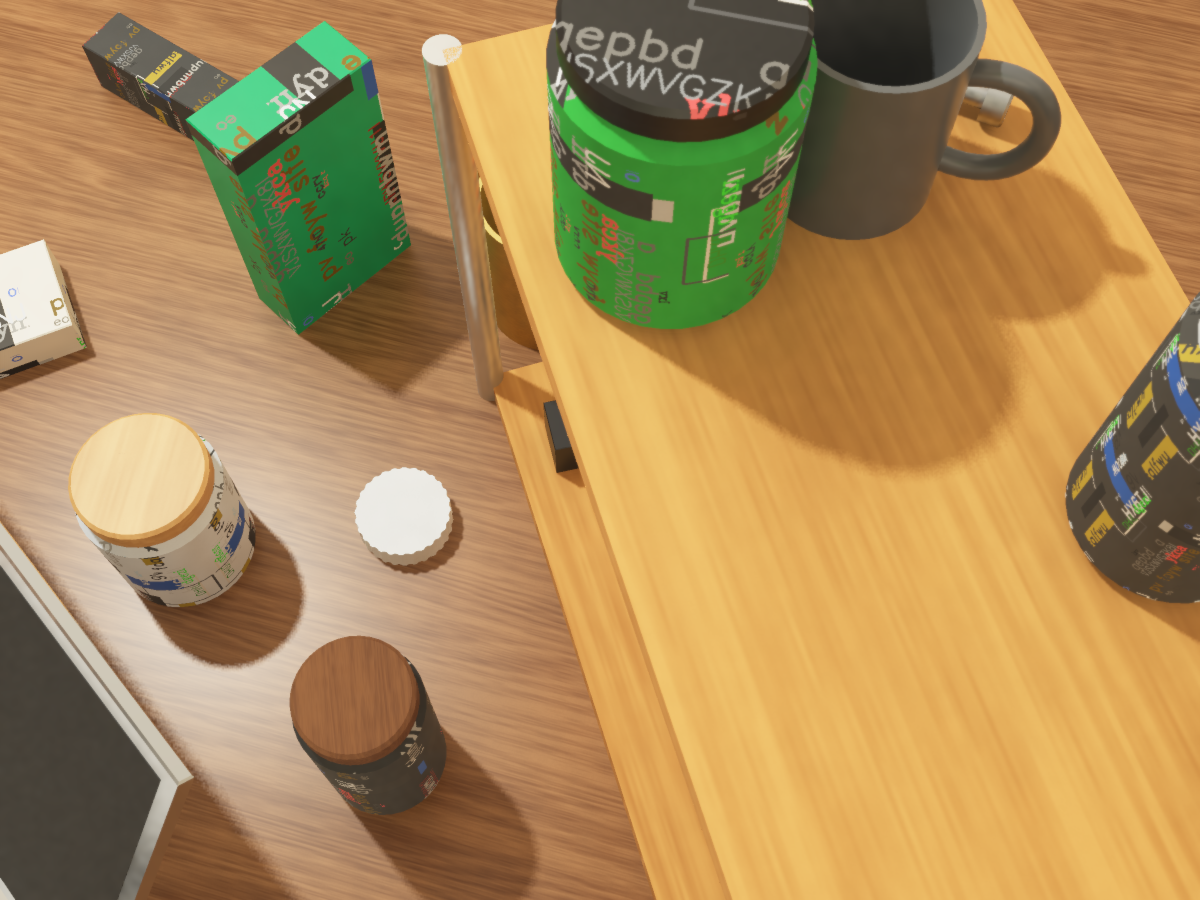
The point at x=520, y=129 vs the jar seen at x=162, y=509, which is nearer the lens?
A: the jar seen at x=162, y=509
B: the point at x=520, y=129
B
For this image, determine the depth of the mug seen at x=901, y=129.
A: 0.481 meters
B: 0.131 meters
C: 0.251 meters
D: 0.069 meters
A
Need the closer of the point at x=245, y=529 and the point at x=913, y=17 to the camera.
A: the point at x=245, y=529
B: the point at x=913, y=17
B
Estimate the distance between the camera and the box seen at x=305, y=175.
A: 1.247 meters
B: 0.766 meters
B
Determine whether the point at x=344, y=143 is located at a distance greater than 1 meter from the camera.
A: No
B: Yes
A
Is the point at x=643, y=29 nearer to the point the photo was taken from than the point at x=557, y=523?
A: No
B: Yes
B
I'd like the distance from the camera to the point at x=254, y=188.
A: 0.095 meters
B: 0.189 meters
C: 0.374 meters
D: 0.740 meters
D
